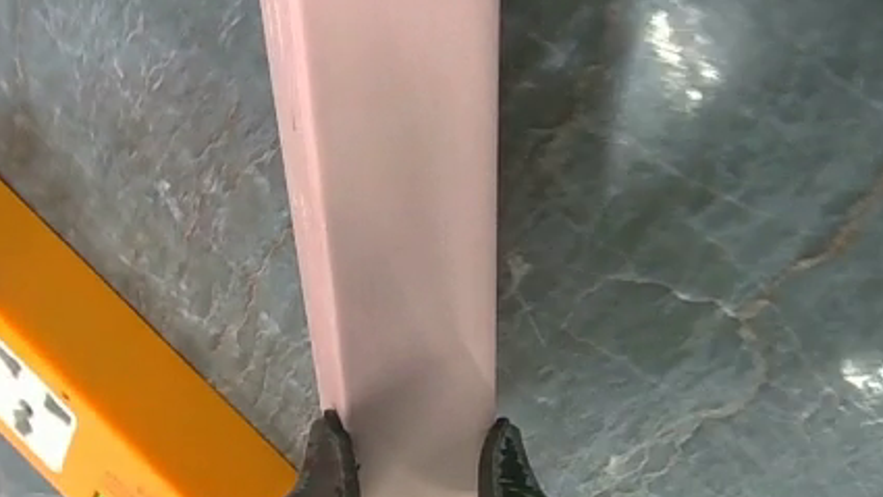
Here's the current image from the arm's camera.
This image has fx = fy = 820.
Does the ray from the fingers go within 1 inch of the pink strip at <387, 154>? no
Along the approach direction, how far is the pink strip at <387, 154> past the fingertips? roughly 0.012 meters
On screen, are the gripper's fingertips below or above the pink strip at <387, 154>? below
